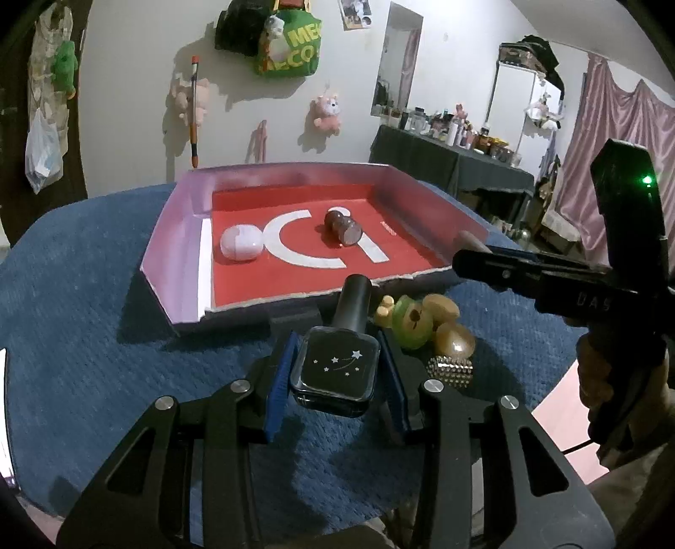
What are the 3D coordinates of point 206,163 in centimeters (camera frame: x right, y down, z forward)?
(-69.9, -58.0, 121.5)

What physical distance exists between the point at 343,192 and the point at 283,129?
116.8 centimetres

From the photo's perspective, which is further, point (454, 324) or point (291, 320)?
point (454, 324)

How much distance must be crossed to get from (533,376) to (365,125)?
5.548 feet

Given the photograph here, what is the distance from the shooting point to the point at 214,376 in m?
0.158

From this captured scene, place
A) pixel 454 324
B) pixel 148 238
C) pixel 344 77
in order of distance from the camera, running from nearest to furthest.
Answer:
1. pixel 454 324
2. pixel 148 238
3. pixel 344 77

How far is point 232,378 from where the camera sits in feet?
0.524

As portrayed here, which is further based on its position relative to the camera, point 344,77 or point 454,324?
point 344,77

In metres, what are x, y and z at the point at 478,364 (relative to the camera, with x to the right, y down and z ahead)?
(0.126, 0.083, 0.193)

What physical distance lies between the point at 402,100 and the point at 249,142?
107.2 cm

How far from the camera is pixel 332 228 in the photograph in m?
0.319

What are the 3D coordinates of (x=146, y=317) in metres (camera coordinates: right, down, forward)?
(-0.165, 0.042, 0.181)

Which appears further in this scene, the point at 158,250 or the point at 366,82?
the point at 366,82

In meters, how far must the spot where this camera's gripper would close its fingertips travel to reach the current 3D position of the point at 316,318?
0.043

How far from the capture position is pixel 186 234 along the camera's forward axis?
0.282m

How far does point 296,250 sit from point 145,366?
198mm

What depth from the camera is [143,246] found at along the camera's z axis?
0.256 metres

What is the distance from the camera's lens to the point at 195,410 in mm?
66

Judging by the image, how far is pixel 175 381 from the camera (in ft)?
0.479

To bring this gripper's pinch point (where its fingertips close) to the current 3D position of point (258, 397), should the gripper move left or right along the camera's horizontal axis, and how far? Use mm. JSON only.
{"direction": "left", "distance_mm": 24}

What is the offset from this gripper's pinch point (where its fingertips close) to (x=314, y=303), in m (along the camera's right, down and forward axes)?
(-0.015, -0.010, 0.059)

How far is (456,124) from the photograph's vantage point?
1320 millimetres

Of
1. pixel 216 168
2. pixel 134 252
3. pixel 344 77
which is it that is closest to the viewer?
pixel 134 252

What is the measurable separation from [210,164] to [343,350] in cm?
144.9

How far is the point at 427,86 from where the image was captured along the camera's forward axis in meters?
1.477

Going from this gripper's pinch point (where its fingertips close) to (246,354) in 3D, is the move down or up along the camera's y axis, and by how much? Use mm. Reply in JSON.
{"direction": "down", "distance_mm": 27}

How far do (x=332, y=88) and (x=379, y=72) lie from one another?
0.352m
